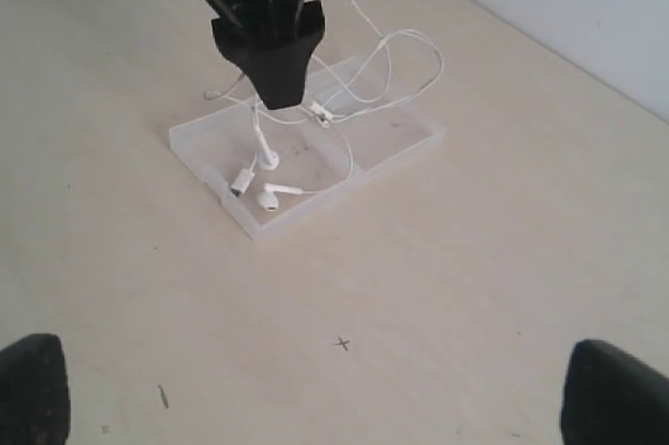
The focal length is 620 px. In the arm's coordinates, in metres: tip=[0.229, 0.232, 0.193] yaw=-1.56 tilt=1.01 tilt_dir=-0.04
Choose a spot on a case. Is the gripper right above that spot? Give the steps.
Case: pixel (401, 146)
Spot straight below the gripper: below the image
Error right in the image ≈ 0.098 m
Error up in the image ≈ 0.310 m
Image right, in the arm's axes = (cos(yaw), sin(yaw)) = (cos(-1.56), sin(-1.56)) = (0.011, -1.000)
Image up, in the arm's axes = (-sin(yaw), cos(yaw)) = (1.000, 0.011)
Move = error right * image right + error up * image up = 0.098 * (0.011, -1.000) + 0.310 * (1.000, 0.011) = (0.311, -0.095) m
Goal = tip + move = (0.229, 0.232) + (0.311, -0.095) = (0.540, 0.137) m
Length of the move = sqrt(0.311^2 + (-0.095)^2) = 0.325 m
Lined up (within 0.02 m)? 0.325 >= 0.02, so no
